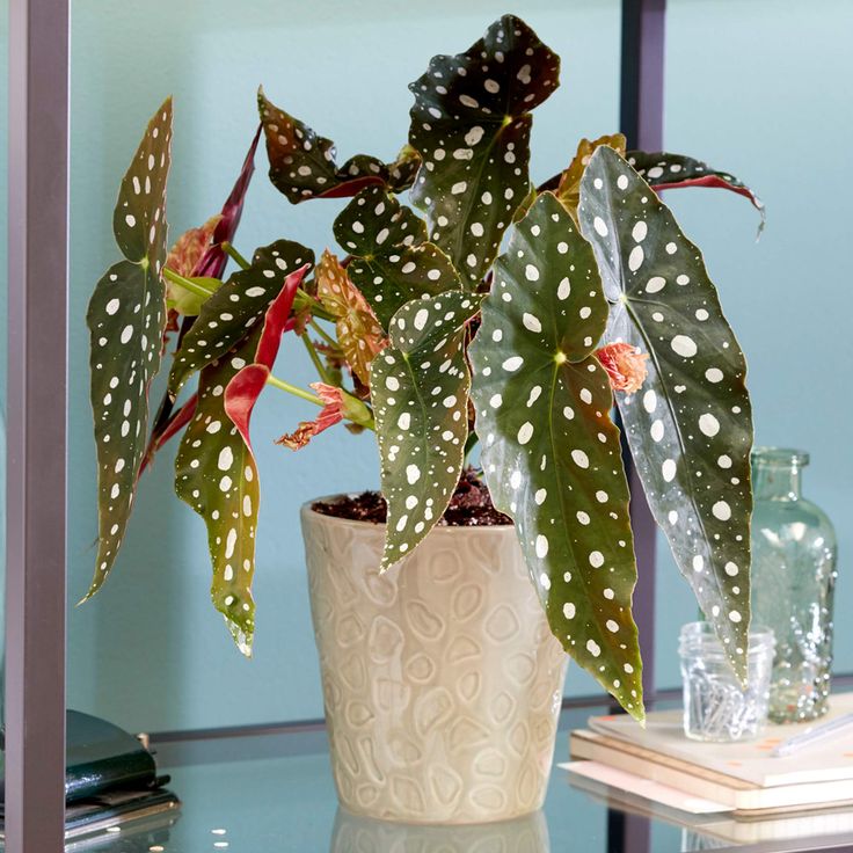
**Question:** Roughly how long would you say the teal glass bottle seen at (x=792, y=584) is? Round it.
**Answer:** 16 cm

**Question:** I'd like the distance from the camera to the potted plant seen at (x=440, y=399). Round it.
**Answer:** 98 cm

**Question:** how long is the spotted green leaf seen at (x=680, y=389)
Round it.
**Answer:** 25 cm

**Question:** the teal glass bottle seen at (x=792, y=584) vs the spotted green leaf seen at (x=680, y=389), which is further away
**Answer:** the teal glass bottle

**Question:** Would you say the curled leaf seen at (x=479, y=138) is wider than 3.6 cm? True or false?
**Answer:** true

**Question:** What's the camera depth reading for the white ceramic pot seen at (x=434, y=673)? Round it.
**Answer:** 106 cm

